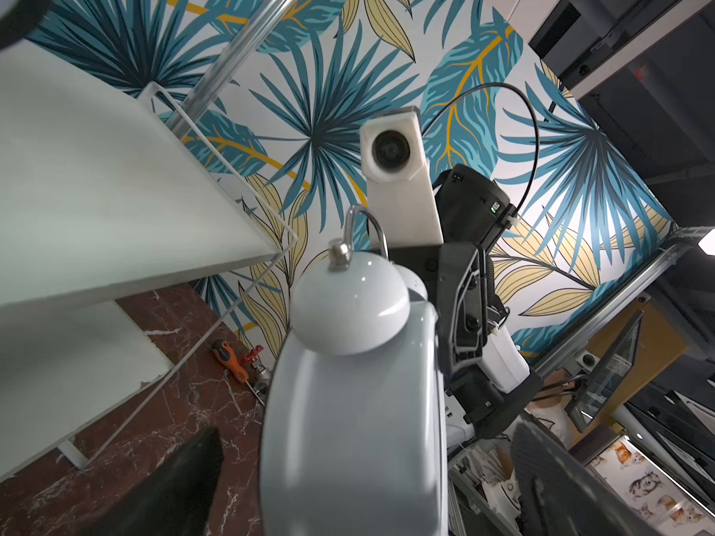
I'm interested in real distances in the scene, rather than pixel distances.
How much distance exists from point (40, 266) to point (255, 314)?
718 millimetres

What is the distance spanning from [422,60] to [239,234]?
0.650 metres

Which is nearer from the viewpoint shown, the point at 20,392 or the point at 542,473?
the point at 542,473

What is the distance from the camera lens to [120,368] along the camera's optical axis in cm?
29.3

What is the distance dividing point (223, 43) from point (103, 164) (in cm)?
68.8

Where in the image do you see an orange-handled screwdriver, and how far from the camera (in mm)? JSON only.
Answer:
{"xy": [228, 357], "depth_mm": 640}

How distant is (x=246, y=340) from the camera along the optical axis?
0.797m

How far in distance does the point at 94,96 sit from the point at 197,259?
0.518ft

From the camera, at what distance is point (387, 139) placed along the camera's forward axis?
16.9 cm

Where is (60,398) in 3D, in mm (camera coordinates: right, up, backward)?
(-231, -95, -241)

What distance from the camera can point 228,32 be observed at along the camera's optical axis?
0.688 m

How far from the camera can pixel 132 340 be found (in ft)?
1.061

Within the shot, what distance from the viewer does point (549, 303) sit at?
0.722 metres

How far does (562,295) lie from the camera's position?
2.353 feet

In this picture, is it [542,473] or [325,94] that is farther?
[325,94]

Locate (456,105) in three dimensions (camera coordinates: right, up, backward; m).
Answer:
(0.230, 0.353, -0.689)

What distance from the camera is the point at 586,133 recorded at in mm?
667

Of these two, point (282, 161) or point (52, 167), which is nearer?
point (52, 167)
